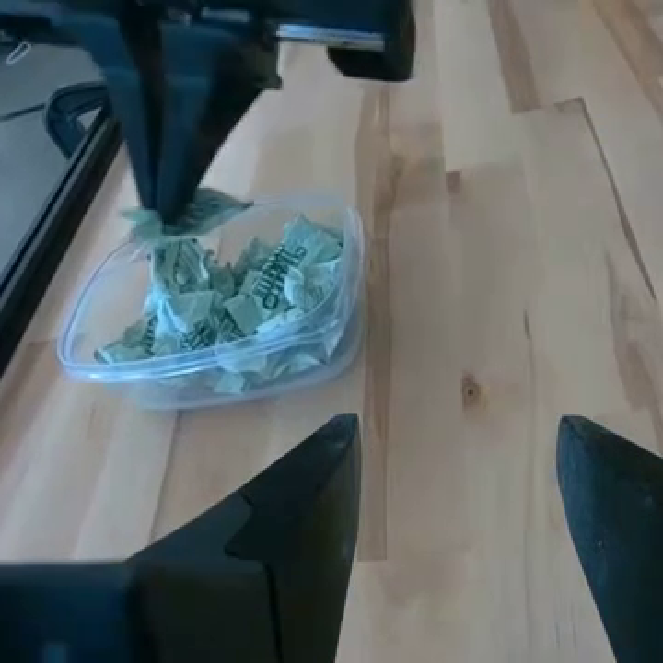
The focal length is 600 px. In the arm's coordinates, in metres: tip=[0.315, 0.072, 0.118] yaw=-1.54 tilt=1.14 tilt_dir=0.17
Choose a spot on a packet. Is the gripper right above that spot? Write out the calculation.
Packet: at (218, 209)
Going straight down, the gripper lands at: (545, 637)
Error right in the image: about -0.104 m
Error up in the image: about 0.156 m
Image right, in the arm's axes = (cos(yaw), sin(yaw)) = (cos(-1.54), sin(-1.54)) = (0.031, -1.000)
Image up, in the arm's axes = (-sin(yaw), cos(yaw)) = (1.000, 0.031)
Move = error right * image right + error up * image up = -0.104 * (0.031, -1.000) + 0.156 * (1.000, 0.031) = (0.153, 0.109) m
Goal = tip + move = (0.315, 0.072) + (0.153, 0.109) = (0.468, 0.181) m
Distance to move = sqrt(0.153^2 + 0.109^2) = 0.188 m
Lined up (within 0.02 m)? 0.188 >= 0.02, so no
